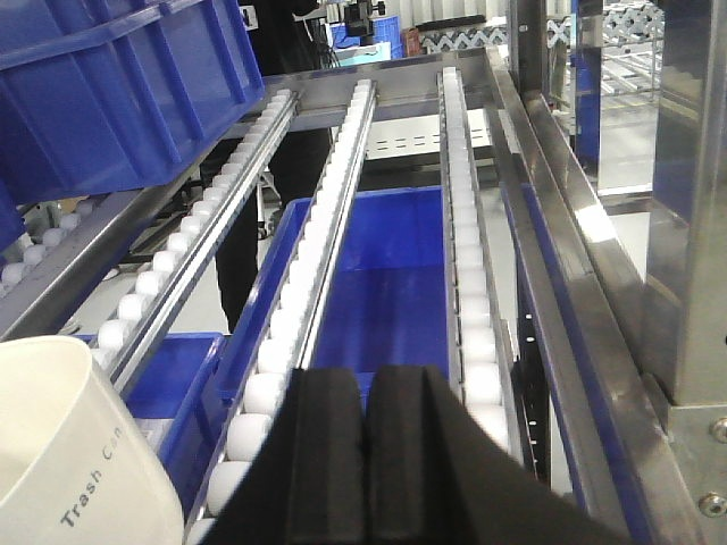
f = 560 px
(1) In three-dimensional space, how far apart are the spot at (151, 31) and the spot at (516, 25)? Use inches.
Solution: 19.7 inches
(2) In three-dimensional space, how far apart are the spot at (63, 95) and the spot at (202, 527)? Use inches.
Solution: 19.2 inches
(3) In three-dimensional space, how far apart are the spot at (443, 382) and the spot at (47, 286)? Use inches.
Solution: 20.1 inches
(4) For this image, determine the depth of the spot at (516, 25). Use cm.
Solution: 82.5 centimetres
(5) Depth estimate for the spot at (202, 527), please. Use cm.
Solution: 30.6 centimetres
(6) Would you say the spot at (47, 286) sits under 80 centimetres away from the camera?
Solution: yes
